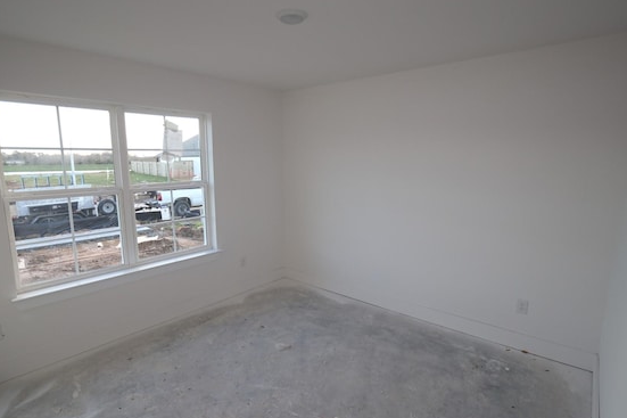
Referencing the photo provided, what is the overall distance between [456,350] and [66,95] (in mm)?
3581

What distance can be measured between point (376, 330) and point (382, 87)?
2.28 m

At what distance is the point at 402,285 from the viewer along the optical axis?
136 inches

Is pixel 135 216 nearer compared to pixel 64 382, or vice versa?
pixel 64 382

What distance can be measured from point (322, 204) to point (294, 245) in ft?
2.35

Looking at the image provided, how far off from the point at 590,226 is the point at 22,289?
13.5 feet

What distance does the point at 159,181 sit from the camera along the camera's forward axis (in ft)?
10.5

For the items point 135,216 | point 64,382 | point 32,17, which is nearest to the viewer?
point 32,17

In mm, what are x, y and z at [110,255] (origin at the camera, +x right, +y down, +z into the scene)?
(-1773, 408, 2915)

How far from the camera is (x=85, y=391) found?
2.22 metres

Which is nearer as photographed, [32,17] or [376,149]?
[32,17]

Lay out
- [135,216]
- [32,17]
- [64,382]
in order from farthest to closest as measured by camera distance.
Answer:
1. [135,216]
2. [64,382]
3. [32,17]

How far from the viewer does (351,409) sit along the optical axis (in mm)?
2118

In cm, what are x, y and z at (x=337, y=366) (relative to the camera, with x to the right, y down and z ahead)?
(18, 118, 257)

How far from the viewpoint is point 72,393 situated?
2198 mm

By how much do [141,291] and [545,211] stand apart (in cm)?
338

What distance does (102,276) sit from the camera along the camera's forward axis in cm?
281

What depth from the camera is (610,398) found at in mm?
1787

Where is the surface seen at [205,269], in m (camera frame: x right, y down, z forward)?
(-1.13, 0.63, 3.52)

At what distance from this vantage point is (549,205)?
263 cm

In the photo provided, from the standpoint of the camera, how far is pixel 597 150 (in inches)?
95.5

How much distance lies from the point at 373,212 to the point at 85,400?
2806 mm
